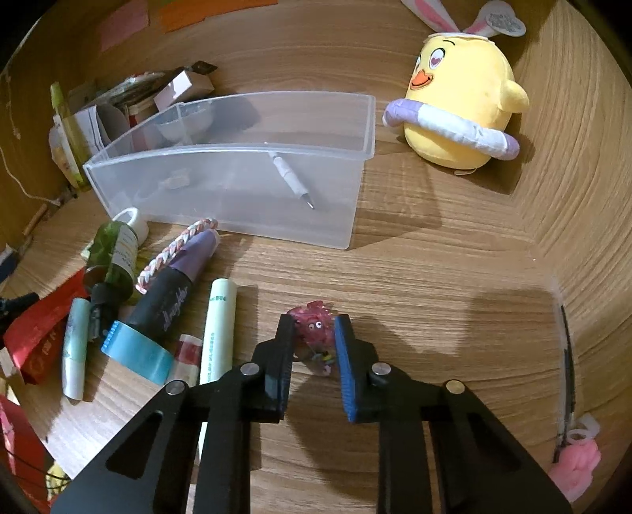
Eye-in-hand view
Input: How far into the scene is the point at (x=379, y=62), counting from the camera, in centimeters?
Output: 25.4 cm
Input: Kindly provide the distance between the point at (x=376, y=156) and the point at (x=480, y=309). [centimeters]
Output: 20.6 cm
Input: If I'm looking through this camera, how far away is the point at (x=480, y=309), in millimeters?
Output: 132 mm
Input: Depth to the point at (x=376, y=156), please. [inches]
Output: 10.3 in
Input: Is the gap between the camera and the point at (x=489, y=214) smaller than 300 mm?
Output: yes
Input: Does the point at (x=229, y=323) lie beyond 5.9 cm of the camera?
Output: yes
